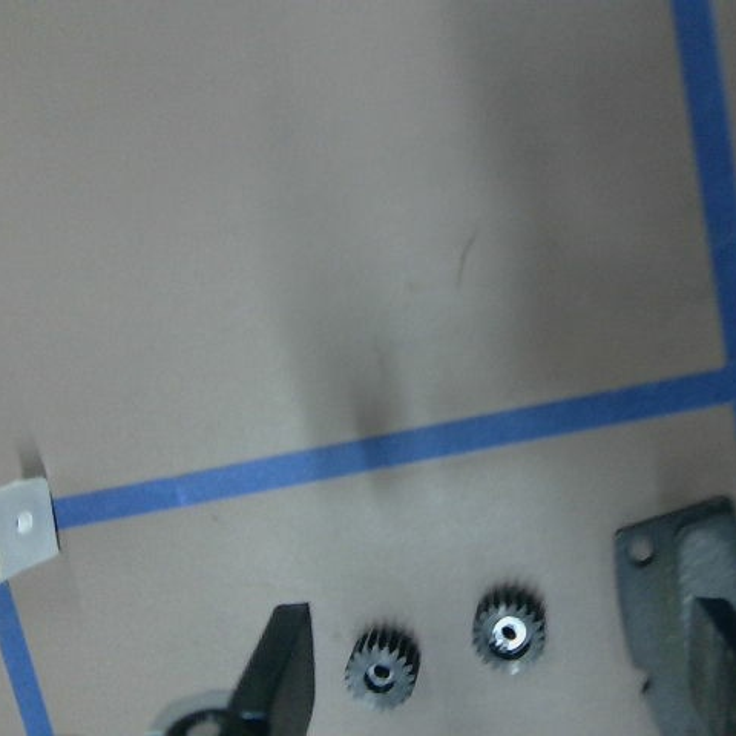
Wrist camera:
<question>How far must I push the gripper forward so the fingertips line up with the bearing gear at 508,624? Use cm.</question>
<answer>7.2</answer>
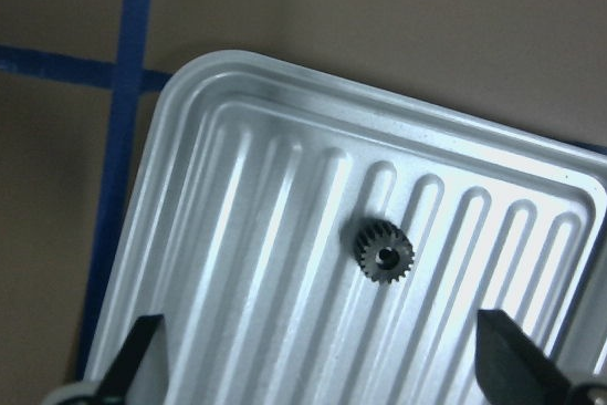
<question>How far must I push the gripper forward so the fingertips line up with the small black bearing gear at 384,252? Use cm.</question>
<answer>3.9</answer>
